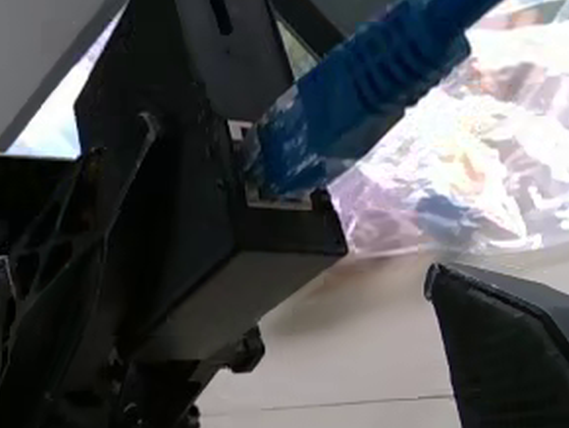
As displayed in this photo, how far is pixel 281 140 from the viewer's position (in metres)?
0.104

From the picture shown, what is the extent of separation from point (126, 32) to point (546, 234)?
14.14 inches

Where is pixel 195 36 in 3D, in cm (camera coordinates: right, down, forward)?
(-1.3, -2.7, 11.7)

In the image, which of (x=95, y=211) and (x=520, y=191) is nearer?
(x=95, y=211)

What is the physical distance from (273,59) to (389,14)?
0.037 m

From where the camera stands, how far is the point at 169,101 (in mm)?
119

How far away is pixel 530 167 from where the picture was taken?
480mm

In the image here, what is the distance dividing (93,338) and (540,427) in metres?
0.074

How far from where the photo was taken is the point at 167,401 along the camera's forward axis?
0.482ft

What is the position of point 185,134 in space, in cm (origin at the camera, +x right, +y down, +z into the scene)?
(-1.5, -1.2, 11.4)

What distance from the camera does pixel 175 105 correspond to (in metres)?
0.117

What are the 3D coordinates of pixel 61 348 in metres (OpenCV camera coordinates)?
(-0.038, 0.023, 0.129)

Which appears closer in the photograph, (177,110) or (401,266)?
(177,110)

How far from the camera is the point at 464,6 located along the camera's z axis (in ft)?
0.277

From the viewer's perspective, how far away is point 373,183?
0.554 metres

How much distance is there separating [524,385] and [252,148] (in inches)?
1.86

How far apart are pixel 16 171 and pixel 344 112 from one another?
0.375ft

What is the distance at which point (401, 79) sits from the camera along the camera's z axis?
0.088 m

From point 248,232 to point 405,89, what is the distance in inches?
1.12

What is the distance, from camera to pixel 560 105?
0.502 m
